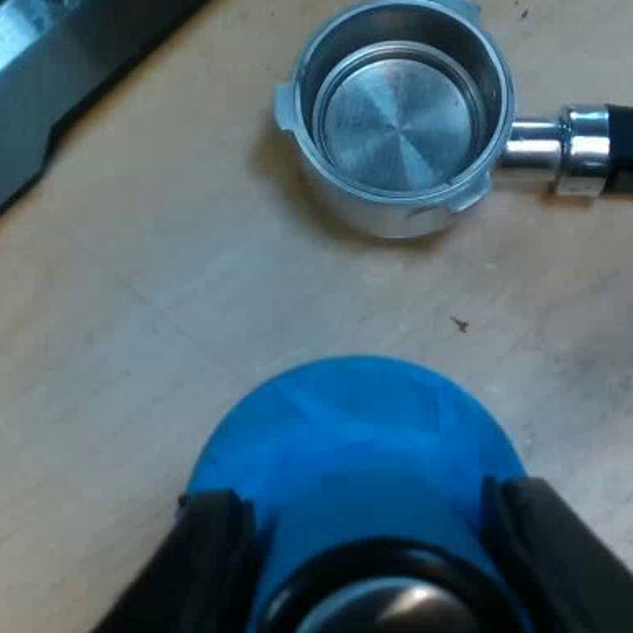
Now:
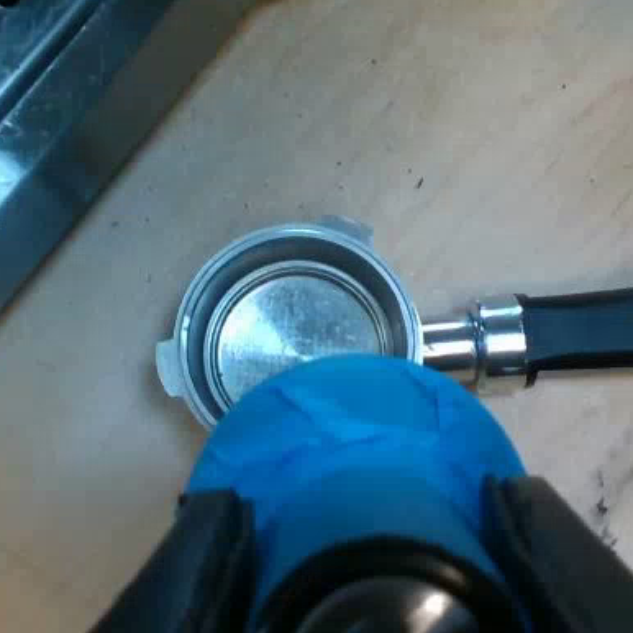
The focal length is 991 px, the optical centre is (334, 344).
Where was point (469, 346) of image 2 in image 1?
[555, 146]
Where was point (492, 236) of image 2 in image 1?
[587, 70]
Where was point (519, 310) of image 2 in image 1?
[606, 116]
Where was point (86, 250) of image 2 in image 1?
[214, 34]
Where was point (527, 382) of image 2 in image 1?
[605, 188]
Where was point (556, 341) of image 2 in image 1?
out of view
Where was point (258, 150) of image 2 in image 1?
out of view
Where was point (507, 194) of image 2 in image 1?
[605, 34]
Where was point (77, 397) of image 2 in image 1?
[192, 158]
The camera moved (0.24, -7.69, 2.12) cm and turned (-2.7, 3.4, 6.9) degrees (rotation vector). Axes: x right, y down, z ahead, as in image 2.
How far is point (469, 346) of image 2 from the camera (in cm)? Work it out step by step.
Match in image 1: (555, 146)
Lens distortion: small
With the camera's turn undone = (555, 146) rotated by (2.7, -3.4, -6.9) degrees = (468, 78)
Shift in y = 78 - 346 = -268 px
Pixels from centre = 78 - 344 = -266 px
Depth = (focal length * move down - pixels from centre * move ahead) / shift = (991 * (-7.69) - (-266) * 2.12) / (-268) = (-7620.79 - (-563.92)) / (-268) = -7056.87 / (-268) = 26.3 cm
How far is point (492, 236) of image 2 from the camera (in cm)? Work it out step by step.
Match in image 1: (587, 70)
Lens distortion: small
With the camera's turn undone = (587, 70) rotated by (2.7, -3.4, -6.9) degrees = (491, -2)
Shift in y = -2 - 236 = -238 px
Pixels from centre = -2 - 344 = -346 px
Depth = (focal length * move down - pixels from centre * move ahead) / shift = (991 * (-7.69) - (-346) * 2.12) / (-238) = (-7620.79 - (-733.52)) / (-238) = -6887.27 / (-238) = 28.9 cm
